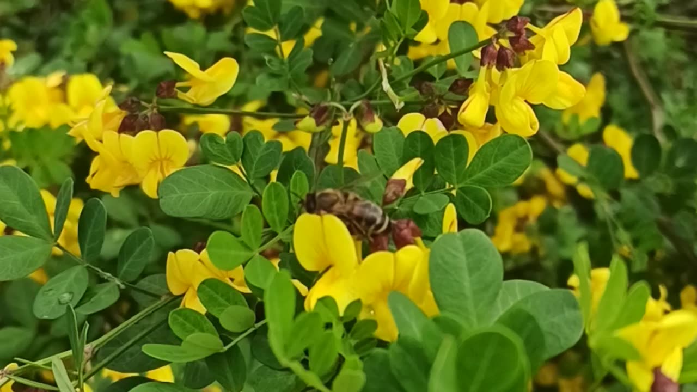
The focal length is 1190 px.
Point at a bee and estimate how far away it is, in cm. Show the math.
Pixel: (350, 211)
Endpoints: (307, 195), (390, 227)
Size in pixels = sqrt((390 - 307)**2 + (227 - 195)**2) = 89 px
Physical size ~ 1.3 cm
Distance = focal length * physical size / size in pixels = 1190 * 1.3 / 89 = 17.4 cm
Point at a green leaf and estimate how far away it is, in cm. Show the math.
Pixel: (465, 275)
Endpoints: (460, 231), (472, 326)
Size in pixels = sqrt((472 - 460)**2 + (326 - 231)**2) = 96 px
Physical size ~ 1.2 cm
Distance = focal length * physical size / size in pixels = 1190 * 1.2 / 96 = 14.9 cm
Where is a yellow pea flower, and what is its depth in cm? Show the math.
Pixel: (326, 257)
Endpoints: (313, 214), (342, 313)
Size in pixels = sqrt((342 - 313)**2 + (313 - 214)**2) = 103 px
Physical size ~ 1.4 cm
Distance = focal length * physical size / size in pixels = 1190 * 1.4 / 103 = 16.2 cm
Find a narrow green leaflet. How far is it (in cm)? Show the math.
Pixel: (204, 193)
Endpoints: (159, 193), (253, 193)
Size in pixels = 253 - 159 = 94 px
Physical size ~ 1.5 cm
Distance = focal length * physical size / size in pixels = 1190 * 1.5 / 94 = 19.0 cm
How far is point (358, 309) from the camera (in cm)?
16.2
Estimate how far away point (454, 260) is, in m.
0.15
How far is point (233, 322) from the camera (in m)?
0.18
